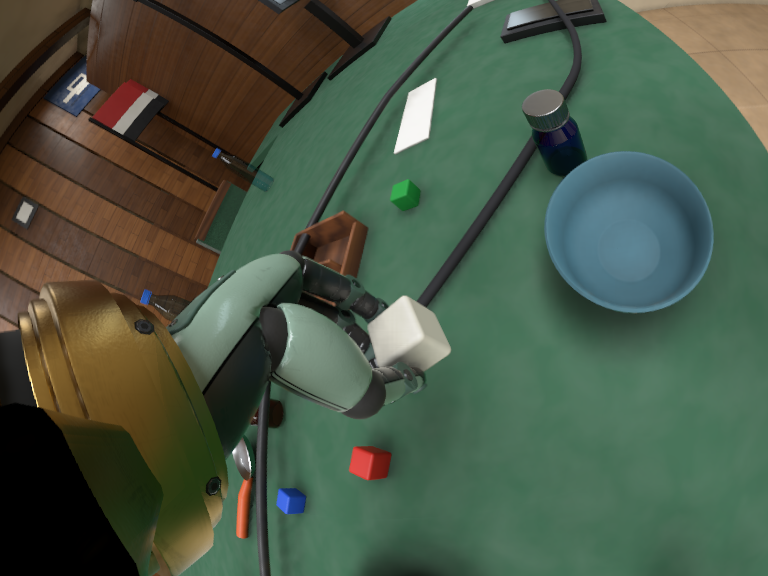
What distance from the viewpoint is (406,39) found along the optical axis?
2.426 feet

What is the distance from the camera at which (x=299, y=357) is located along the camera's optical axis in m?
0.074

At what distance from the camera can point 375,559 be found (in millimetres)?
204

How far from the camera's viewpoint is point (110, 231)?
6.223 ft

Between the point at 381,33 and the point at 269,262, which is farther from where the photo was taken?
the point at 381,33

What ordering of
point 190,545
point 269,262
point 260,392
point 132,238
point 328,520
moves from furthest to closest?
point 132,238 > point 328,520 > point 269,262 > point 260,392 > point 190,545

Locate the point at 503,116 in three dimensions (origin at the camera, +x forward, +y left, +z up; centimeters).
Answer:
(31.4, -15.5, 22.2)

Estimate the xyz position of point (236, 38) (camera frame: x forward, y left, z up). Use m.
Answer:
(1.345, 1.035, 1.750)

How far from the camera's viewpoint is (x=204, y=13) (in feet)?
3.599

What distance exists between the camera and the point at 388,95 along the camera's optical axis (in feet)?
1.567

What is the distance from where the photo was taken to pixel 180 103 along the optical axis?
1.888 metres

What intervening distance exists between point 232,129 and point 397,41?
216.1 cm

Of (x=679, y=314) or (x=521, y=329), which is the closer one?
(x=679, y=314)

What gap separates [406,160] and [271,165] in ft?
3.167

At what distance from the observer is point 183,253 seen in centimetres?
248.1

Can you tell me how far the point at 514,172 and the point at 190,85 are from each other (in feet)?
9.242

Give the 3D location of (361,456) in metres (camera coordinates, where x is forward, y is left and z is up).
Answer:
(0.238, 0.021, -0.154)

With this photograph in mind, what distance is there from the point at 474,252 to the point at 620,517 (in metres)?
0.261

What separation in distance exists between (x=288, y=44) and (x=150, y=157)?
198.0cm

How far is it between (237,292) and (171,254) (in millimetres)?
3123

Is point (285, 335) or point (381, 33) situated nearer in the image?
point (285, 335)

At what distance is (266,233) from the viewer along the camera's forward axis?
2.504 ft

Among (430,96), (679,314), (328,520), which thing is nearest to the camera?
(679,314)
